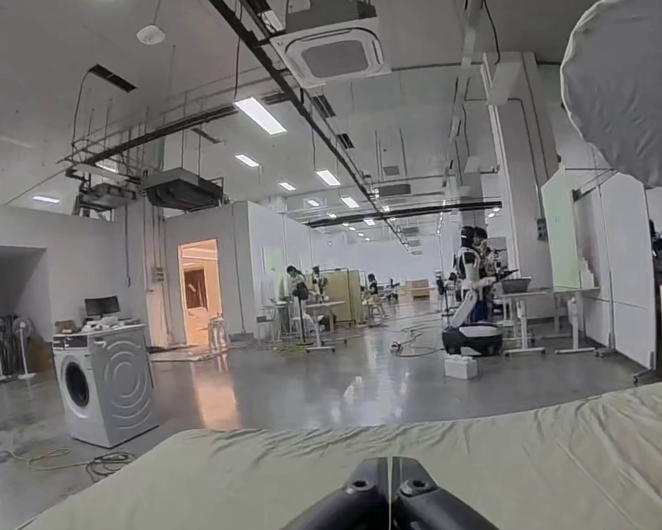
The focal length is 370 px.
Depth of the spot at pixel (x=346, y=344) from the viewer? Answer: The depth is 6.05 m.
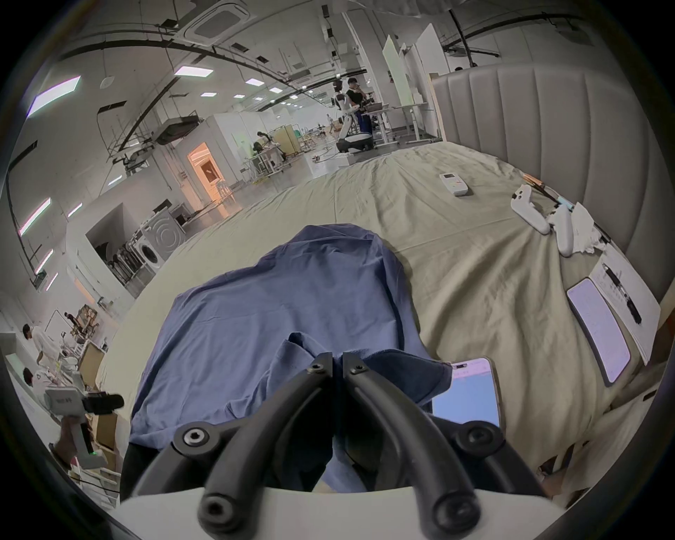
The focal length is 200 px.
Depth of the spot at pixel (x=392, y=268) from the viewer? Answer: The depth is 0.29 m.
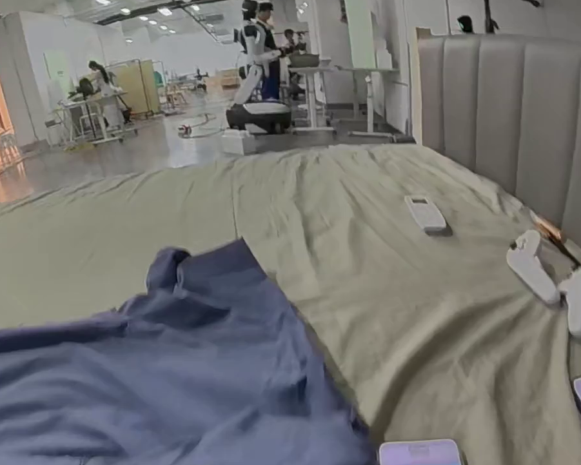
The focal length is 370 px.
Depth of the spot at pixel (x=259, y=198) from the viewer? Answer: The depth is 0.75 m.
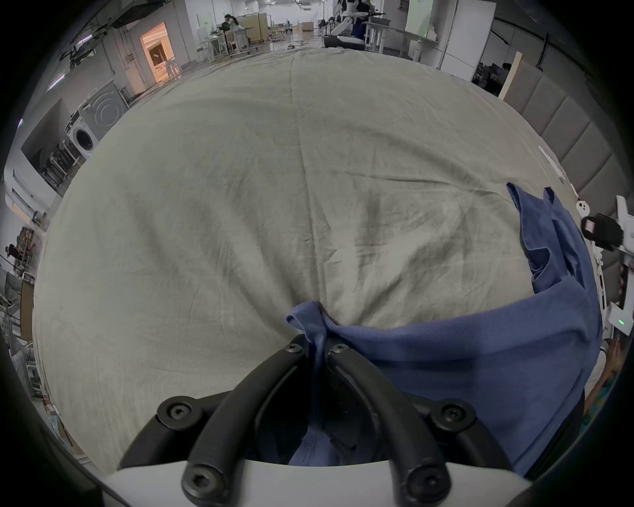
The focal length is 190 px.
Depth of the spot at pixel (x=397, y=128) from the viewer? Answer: The depth is 0.15 m.
